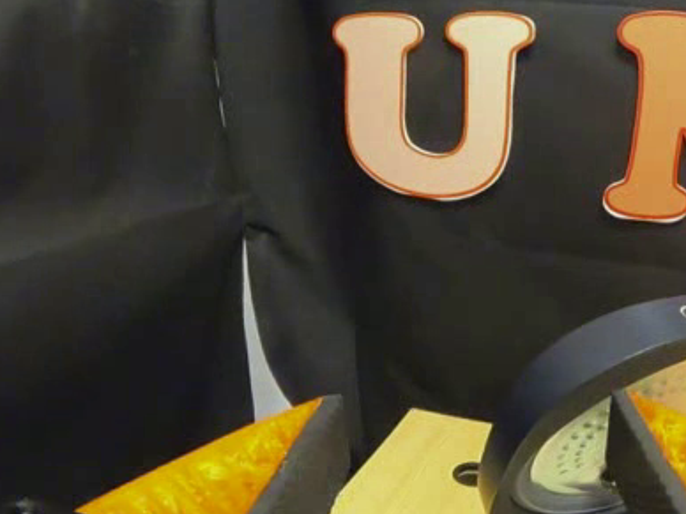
camera range to the spot at pixel x=62, y=184	73.0 cm
camera range to the spot at pixel x=381, y=465	77.3 cm
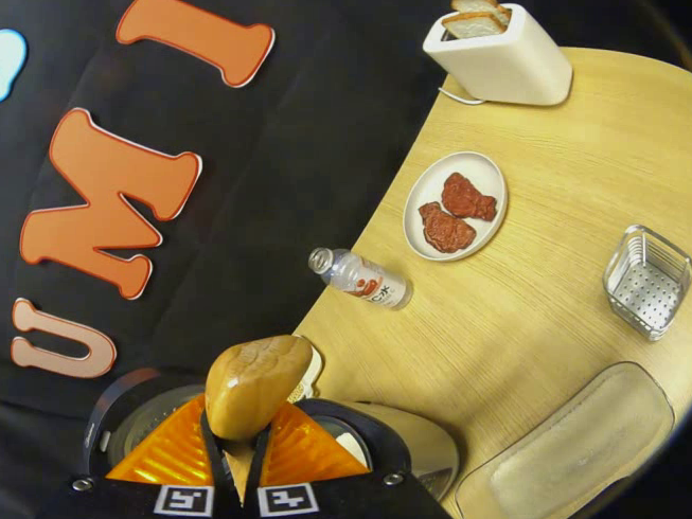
camera range to the spot at pixel x=446, y=315	51.7 cm
camera range to the spot at pixel x=331, y=53	58.6 cm
